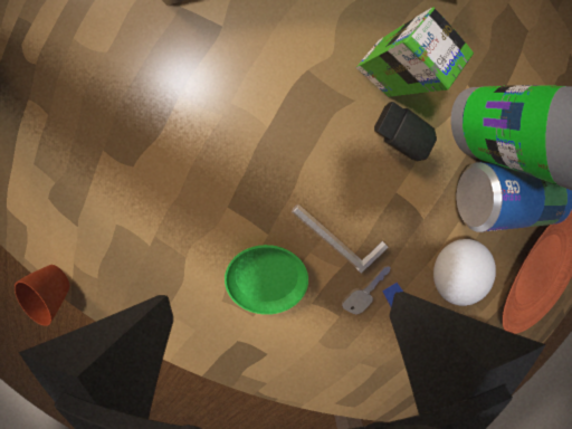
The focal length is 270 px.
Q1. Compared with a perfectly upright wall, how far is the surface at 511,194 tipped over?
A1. 69 deg.

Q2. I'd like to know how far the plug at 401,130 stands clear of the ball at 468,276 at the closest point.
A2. 75 mm.

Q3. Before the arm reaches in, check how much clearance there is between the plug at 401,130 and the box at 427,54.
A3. 4 mm.

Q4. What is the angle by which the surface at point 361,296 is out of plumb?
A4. 88 deg.

